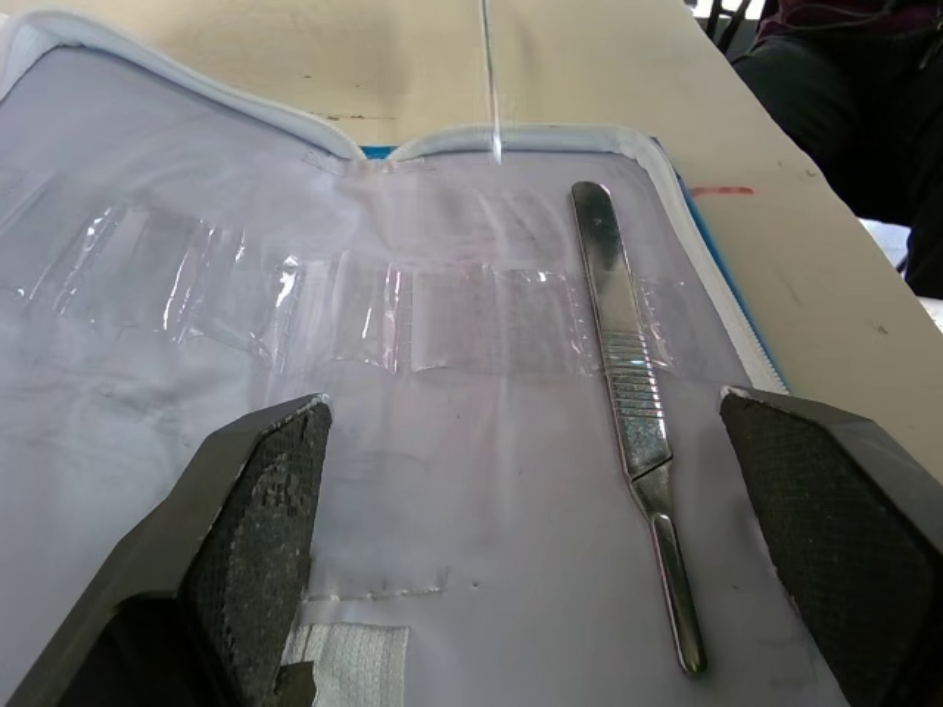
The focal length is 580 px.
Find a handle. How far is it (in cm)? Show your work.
Position in the image: (685, 629)
Endpoints: (658, 512), (696, 674)
Size in the image = sqrt((696 - 658)^2 + (674 - 512)^2) = 166 px
True size ≈ 2.3 cm
Depth = focal length * true size / size in the image = 580 * 2.3 / 166 = 8.0 cm
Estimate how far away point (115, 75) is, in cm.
14.9
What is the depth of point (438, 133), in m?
0.154
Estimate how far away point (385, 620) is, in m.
0.081
